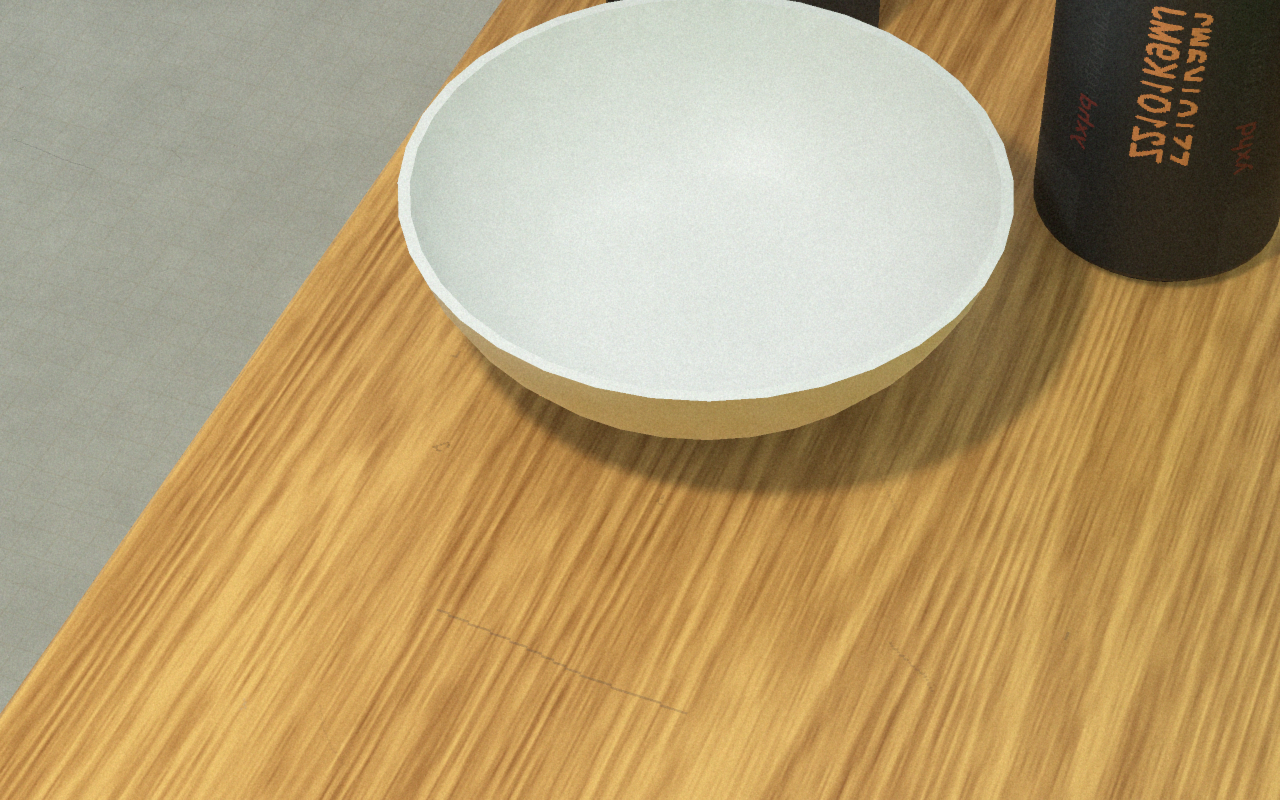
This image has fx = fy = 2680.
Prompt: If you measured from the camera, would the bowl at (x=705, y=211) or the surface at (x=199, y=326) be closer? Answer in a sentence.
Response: Of the surface at (x=199, y=326) and the bowl at (x=705, y=211), the one nearer the lens is the bowl at (x=705, y=211).

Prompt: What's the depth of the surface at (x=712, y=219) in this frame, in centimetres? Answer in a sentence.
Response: The surface at (x=712, y=219) has a depth from the camera of 72.0 cm.

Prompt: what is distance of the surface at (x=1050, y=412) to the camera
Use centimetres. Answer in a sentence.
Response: Relative to the camera, the surface at (x=1050, y=412) sits at a depth of 67.5 cm.

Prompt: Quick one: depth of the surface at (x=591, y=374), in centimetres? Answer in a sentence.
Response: By my estimate, the surface at (x=591, y=374) is 67.9 cm from the camera.

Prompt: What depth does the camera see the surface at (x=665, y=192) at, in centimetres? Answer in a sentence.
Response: The range from the camera to the surface at (x=665, y=192) is 72.4 cm.

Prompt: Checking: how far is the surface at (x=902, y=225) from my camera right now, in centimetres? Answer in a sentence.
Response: Measured from the camera, the surface at (x=902, y=225) is 70.0 cm away.

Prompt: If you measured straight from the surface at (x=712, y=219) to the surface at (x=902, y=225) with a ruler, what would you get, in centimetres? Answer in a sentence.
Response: The segment joining the surface at (x=712, y=219) and the surface at (x=902, y=225) has a length of 5.3 cm.

